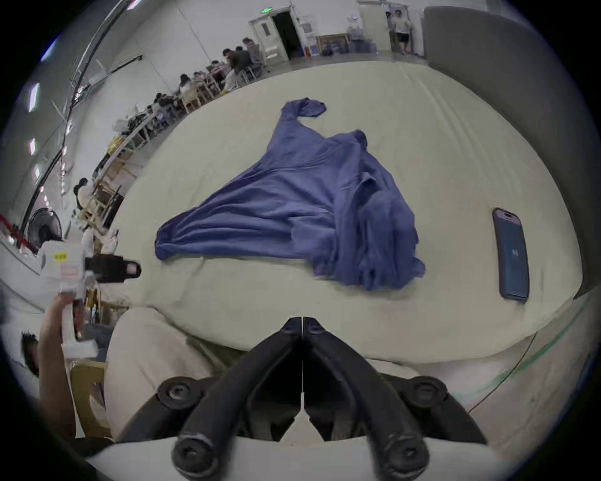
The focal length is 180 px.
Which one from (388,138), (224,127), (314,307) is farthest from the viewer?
(224,127)

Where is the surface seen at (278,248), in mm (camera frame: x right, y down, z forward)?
(-34, 12, 268)

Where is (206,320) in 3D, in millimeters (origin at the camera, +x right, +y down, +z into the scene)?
(-156, 131, 249)

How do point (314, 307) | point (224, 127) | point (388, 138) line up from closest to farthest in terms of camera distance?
point (314, 307) → point (388, 138) → point (224, 127)

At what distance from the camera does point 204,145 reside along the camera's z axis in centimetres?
54.3

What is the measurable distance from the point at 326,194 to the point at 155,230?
18.69 inches

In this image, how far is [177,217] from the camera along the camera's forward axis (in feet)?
1.21

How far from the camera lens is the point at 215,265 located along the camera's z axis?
0.28 meters

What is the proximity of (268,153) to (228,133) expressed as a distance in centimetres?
29.8

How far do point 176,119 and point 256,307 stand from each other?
699.8 cm

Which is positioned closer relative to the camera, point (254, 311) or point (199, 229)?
point (254, 311)

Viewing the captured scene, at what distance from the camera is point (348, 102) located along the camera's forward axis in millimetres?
418

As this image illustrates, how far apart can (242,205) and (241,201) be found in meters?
0.02

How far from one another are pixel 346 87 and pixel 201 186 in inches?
24.32

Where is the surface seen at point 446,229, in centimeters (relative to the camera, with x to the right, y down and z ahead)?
(21.4, -1.7, 20.3)

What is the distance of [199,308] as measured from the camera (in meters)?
0.26

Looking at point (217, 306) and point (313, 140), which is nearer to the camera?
point (217, 306)

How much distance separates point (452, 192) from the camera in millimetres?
219

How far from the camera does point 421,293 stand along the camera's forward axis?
0.19m

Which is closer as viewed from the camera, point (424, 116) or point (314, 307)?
point (314, 307)

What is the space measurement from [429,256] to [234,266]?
0.29m

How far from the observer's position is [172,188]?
47.2 cm

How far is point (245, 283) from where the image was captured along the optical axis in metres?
0.26
